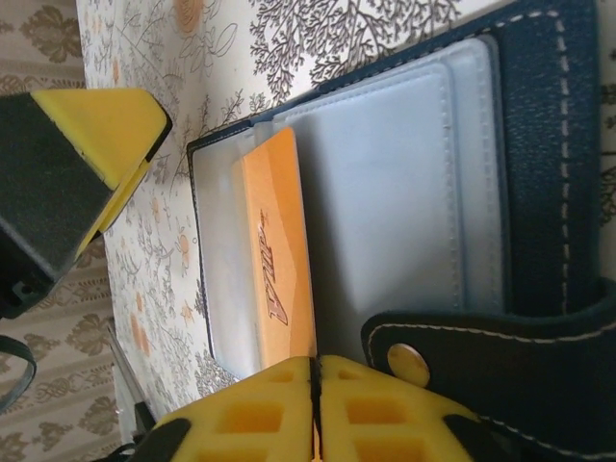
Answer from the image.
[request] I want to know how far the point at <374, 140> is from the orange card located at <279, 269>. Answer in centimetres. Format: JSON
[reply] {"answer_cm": 4.5}
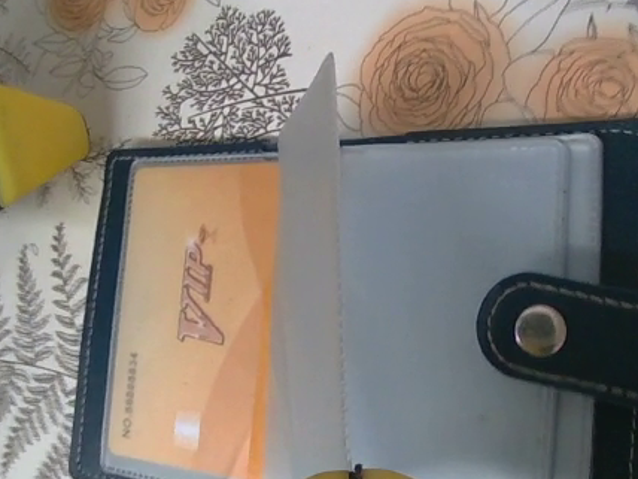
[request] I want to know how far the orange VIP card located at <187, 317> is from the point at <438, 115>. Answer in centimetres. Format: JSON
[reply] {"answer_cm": 9.1}
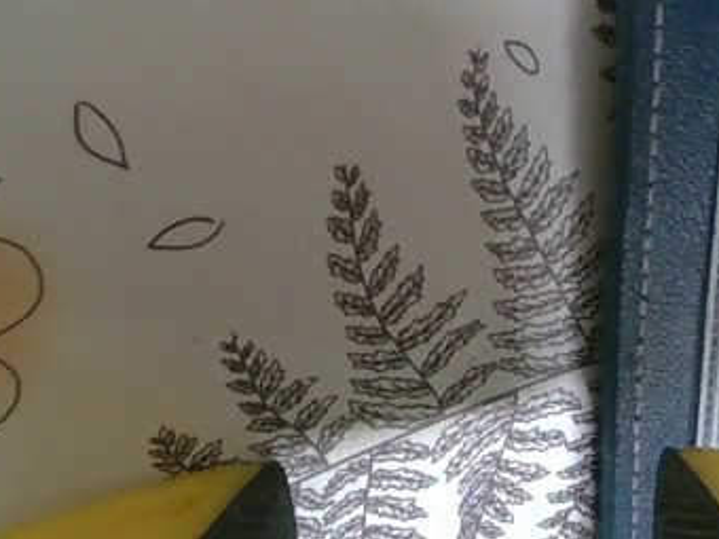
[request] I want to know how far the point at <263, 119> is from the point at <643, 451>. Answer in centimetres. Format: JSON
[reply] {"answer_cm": 6.7}
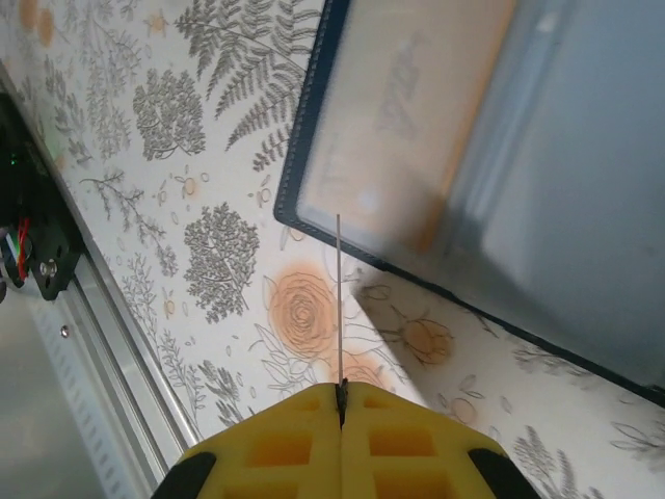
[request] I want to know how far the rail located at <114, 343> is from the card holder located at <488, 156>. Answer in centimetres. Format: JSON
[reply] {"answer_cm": 26.7}
